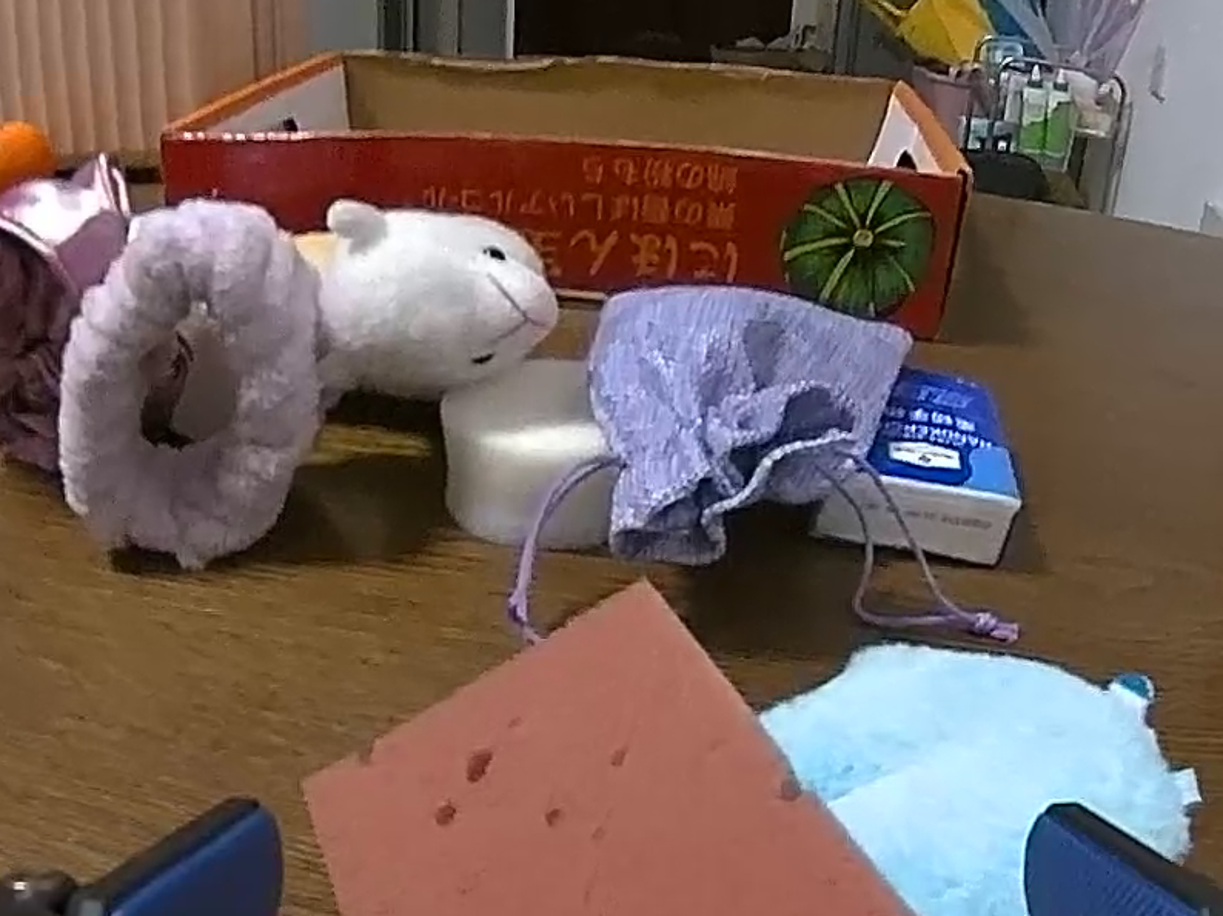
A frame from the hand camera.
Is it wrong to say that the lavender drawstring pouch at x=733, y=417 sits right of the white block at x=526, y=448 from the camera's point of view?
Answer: no
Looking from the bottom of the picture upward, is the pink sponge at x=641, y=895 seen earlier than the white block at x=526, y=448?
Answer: yes
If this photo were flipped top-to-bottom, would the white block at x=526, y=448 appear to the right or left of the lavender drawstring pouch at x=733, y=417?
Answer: left
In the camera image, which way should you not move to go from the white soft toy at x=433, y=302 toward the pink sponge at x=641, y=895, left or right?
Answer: left
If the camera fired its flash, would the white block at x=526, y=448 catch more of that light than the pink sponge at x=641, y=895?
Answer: no
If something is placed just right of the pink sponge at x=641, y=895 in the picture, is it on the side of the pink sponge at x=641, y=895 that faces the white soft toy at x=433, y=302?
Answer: no
